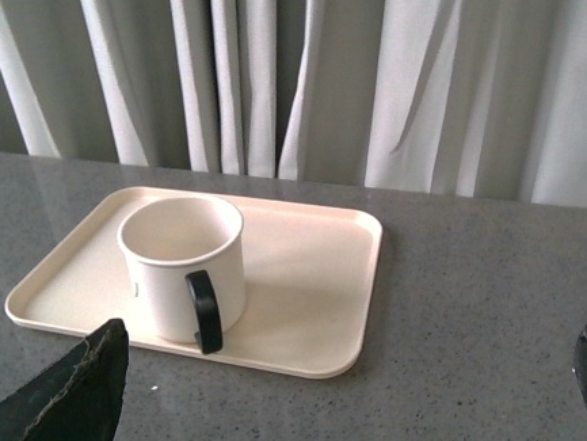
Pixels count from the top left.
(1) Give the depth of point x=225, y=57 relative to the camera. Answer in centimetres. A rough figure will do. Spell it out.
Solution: fifty-eight centimetres
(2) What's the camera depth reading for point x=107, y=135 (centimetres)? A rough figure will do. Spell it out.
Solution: seventy-one centimetres
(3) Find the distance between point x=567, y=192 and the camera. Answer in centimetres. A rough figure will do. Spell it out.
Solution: fifty-eight centimetres
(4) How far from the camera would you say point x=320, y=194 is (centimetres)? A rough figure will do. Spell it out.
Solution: sixty-three centimetres
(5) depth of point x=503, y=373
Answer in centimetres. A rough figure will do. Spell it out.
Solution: forty centimetres
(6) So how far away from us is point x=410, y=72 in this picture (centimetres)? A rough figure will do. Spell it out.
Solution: fifty-three centimetres
